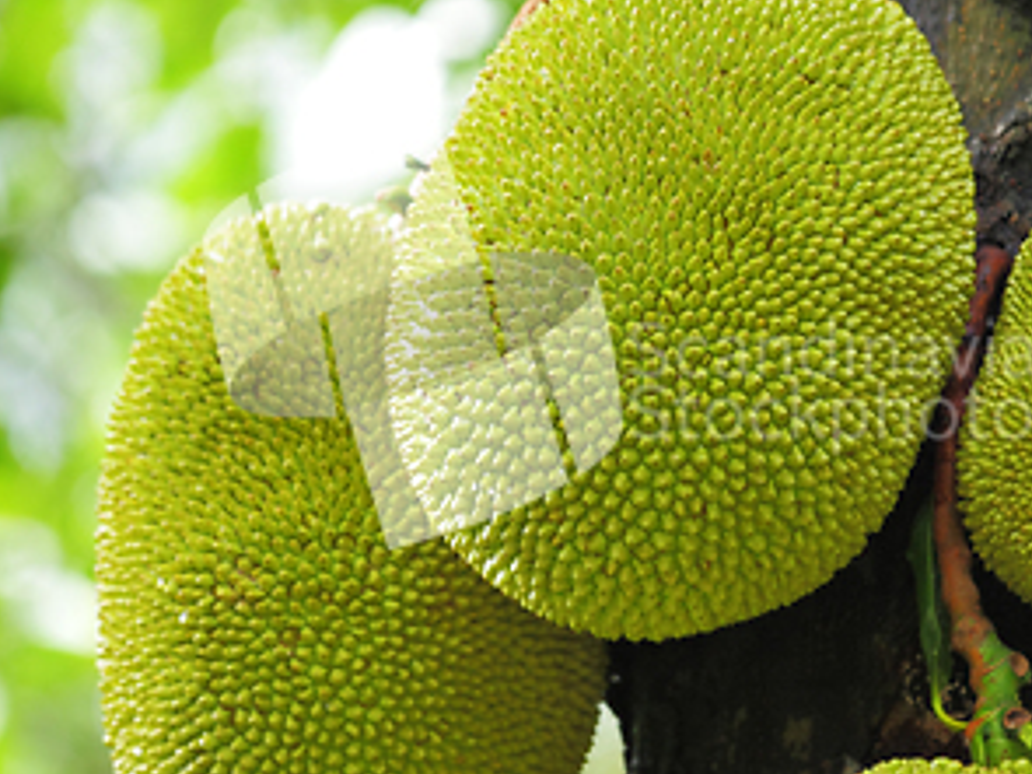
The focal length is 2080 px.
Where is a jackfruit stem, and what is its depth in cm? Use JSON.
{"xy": [953, 558], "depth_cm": 99.9}
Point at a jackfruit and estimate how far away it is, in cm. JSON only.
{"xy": [306, 614], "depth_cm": 107.5}
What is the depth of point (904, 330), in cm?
98.2
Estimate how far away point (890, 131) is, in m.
1.008
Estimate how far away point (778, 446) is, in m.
0.939
